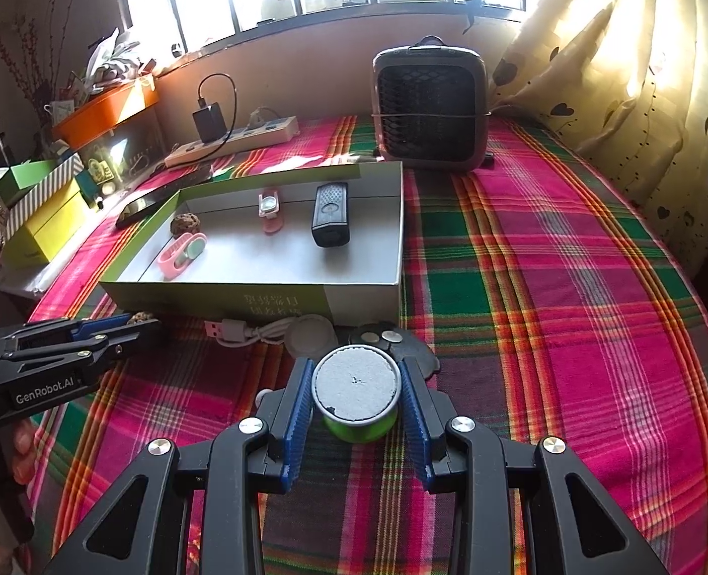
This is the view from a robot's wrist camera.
* **nearer to lens (pixel (319,256) / pixel (119,159)):** pixel (319,256)
* **excess range of pixel (360,51) relative to pixel (302,180):** 0.171 m
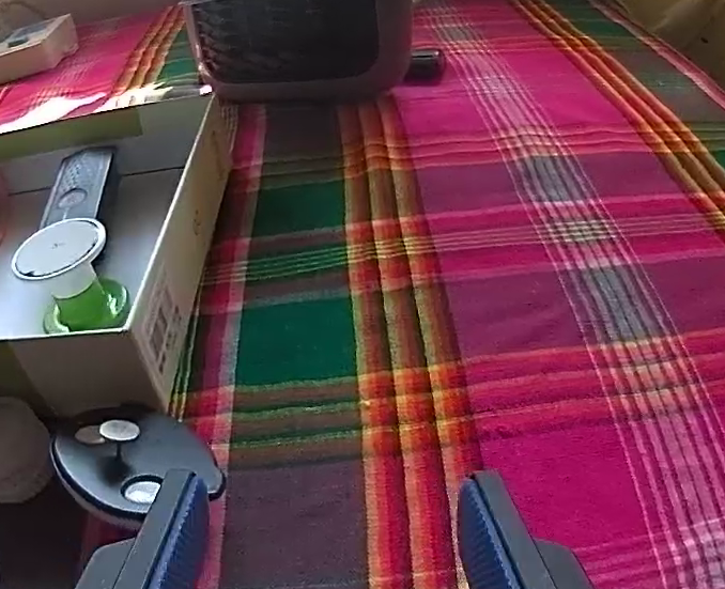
* **nearer to lens (pixel (615,80) / pixel (1,16)):** pixel (615,80)
* **excess range of pixel (183,400) relative to pixel (605,575):** 0.052 m
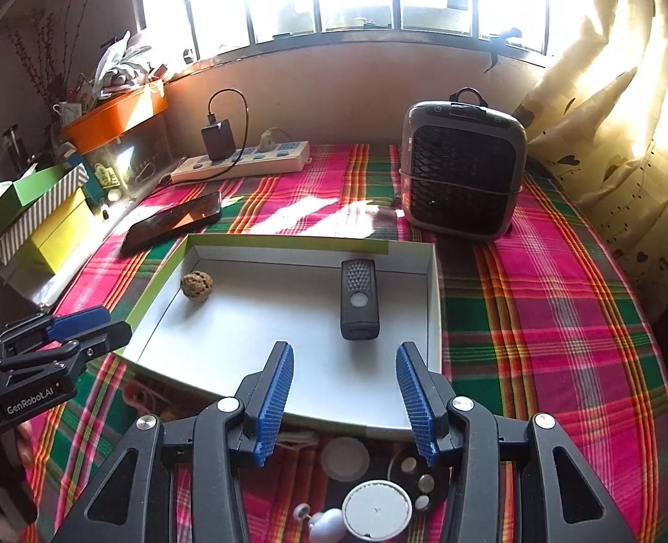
* **nearer to lens (pixel (369,403) / pixel (229,83)):** pixel (369,403)
* **excess range of pixel (333,130) relative to pixel (171,205):** 0.097 m
